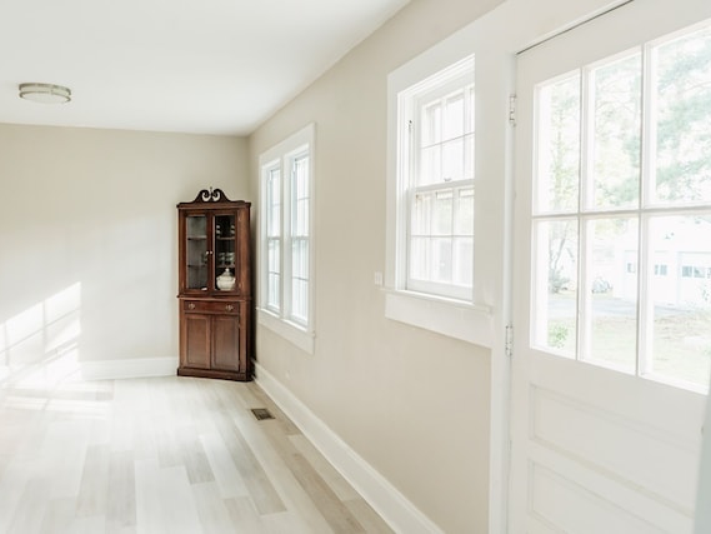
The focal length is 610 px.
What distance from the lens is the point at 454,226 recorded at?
2.59 metres

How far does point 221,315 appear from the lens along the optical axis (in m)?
6.12

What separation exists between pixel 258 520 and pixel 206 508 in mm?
319

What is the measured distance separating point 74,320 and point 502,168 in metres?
5.30

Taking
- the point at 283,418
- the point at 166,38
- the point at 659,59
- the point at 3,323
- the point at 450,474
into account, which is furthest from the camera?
the point at 3,323

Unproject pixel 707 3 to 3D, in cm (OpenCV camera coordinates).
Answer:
(81, -61, 139)

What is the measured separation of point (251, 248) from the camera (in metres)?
6.37

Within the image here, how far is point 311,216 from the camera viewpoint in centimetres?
437

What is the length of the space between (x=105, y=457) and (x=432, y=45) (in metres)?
3.18

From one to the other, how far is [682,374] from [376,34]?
243 cm

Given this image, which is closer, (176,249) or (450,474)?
(450,474)

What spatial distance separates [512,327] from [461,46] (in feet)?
3.67

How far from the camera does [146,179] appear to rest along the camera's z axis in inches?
249

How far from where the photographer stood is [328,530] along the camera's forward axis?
292cm

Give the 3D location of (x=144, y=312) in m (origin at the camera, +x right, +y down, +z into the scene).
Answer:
(-2.21, 0.47, 6.35)

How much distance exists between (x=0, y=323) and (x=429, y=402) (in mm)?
4984

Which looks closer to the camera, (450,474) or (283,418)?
(450,474)

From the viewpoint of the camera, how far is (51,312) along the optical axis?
19.9 ft

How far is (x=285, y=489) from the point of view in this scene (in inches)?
134

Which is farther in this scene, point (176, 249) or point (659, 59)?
point (176, 249)

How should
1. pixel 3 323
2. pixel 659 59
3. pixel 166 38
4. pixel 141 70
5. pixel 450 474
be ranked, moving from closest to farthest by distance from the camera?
1. pixel 659 59
2. pixel 450 474
3. pixel 166 38
4. pixel 141 70
5. pixel 3 323

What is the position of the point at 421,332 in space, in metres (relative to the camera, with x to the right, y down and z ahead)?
(0.30, 0.29, 2.74)

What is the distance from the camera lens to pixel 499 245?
2.14 m
